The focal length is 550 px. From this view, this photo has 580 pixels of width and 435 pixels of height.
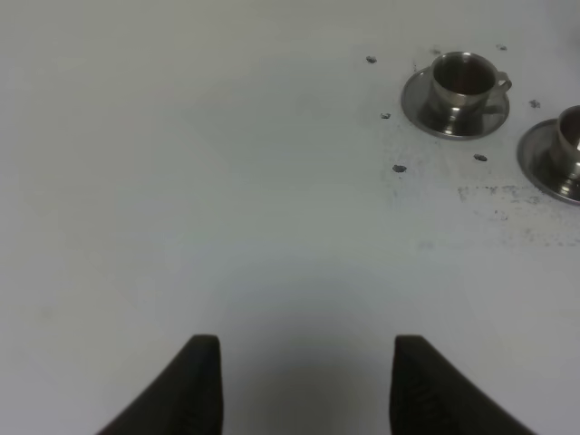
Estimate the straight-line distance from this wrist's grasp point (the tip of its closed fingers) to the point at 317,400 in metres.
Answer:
0.256

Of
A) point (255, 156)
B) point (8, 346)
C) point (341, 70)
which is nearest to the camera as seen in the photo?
point (8, 346)

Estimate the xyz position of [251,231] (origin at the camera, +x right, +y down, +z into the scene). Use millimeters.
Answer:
(-35, 8, 436)

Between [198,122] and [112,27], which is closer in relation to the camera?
[198,122]

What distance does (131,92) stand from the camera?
20.51 inches

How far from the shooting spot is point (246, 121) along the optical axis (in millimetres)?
502

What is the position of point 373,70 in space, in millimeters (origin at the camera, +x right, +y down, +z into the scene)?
(77, -148, 542)

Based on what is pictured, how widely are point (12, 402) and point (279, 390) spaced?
6.87 inches

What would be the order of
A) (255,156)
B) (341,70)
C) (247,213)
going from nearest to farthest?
(247,213) < (255,156) < (341,70)

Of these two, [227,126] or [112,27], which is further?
[112,27]

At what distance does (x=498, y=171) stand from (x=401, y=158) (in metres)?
0.082

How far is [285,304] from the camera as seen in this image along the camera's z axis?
40.2 cm

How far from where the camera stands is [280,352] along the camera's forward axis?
0.382 meters

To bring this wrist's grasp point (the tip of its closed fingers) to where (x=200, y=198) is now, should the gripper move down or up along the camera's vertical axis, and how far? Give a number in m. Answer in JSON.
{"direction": "up", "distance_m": 0.049}

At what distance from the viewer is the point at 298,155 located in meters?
0.481

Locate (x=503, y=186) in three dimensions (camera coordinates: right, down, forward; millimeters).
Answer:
(175, -29, 465)

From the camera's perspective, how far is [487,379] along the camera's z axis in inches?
14.68

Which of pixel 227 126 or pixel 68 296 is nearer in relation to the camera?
pixel 68 296

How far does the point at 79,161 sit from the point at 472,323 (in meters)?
0.344

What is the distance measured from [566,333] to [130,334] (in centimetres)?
30.7

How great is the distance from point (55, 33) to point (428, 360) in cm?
57.8

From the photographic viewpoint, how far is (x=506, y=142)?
1.612 ft

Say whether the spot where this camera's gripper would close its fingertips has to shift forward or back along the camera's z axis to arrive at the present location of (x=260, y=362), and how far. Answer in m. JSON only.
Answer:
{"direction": "forward", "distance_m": 0.254}

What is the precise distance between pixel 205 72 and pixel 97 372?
0.299 metres

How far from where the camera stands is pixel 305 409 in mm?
361

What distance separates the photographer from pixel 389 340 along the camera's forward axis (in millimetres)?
388

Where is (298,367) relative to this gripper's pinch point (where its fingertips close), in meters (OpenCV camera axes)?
(-0.001, 0.070, 0.252)
